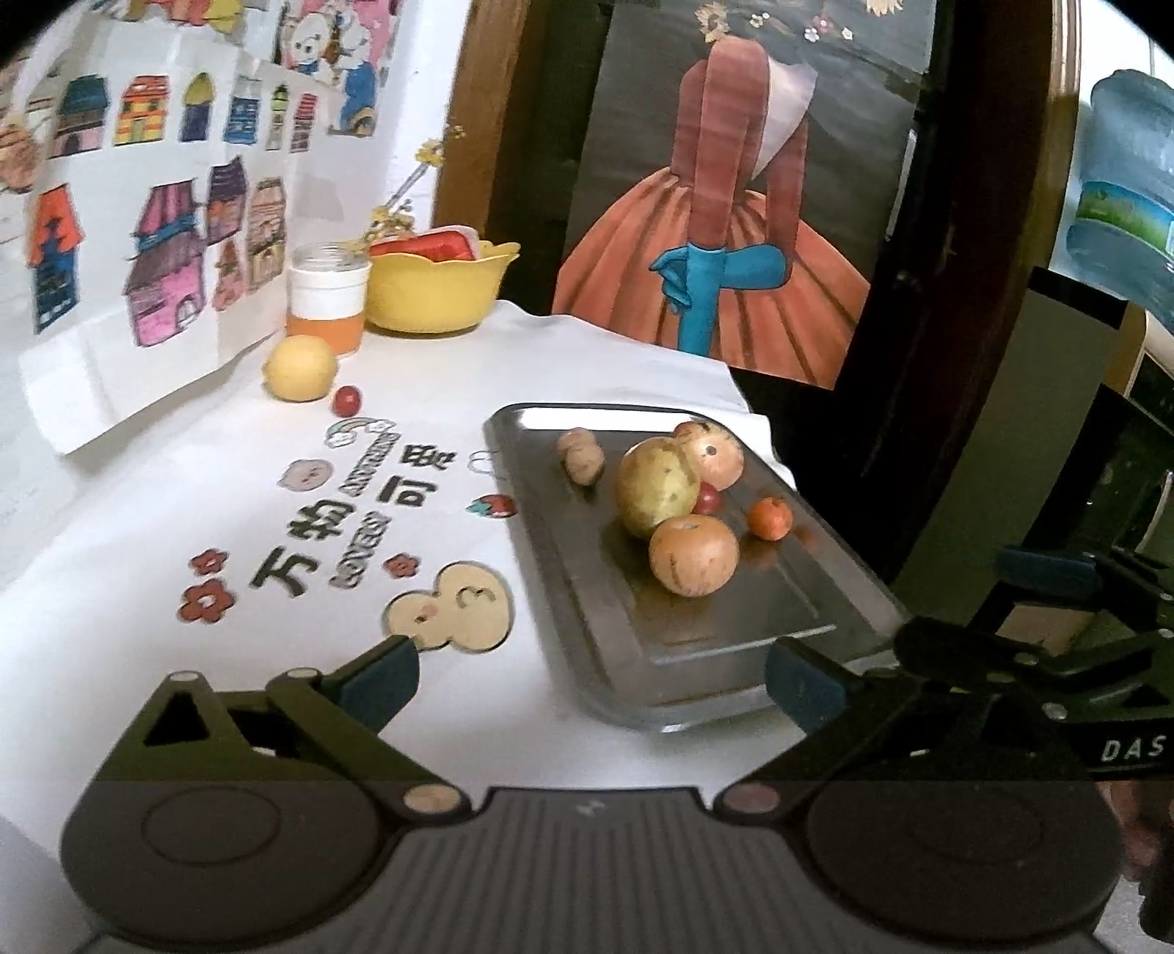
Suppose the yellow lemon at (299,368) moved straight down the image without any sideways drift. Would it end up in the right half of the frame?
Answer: No.
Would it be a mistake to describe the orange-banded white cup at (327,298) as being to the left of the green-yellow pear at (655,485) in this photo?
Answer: No.
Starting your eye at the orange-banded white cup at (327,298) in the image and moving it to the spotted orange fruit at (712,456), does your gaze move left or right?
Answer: Right.
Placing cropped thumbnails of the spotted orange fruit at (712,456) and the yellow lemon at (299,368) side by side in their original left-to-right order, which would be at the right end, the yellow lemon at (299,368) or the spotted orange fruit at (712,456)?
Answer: The spotted orange fruit.
